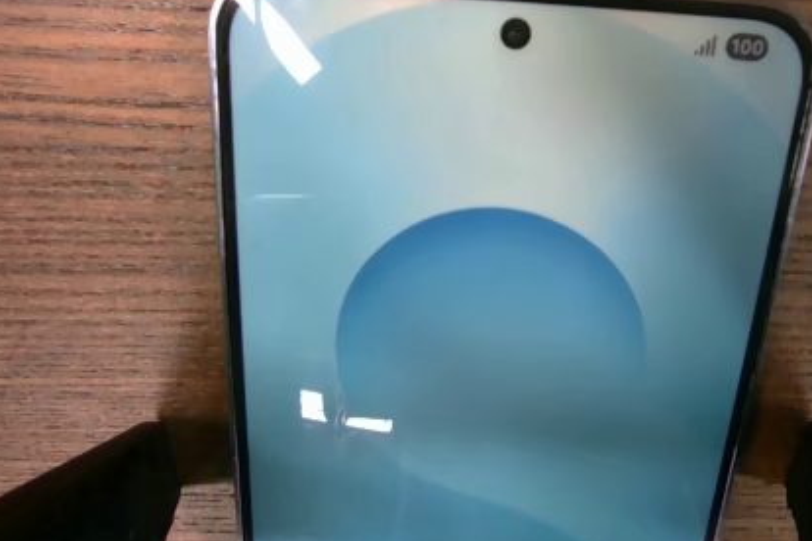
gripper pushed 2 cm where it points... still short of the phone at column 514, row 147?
No
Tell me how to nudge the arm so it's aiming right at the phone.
0.4 cm to the right and 4.5 cm up
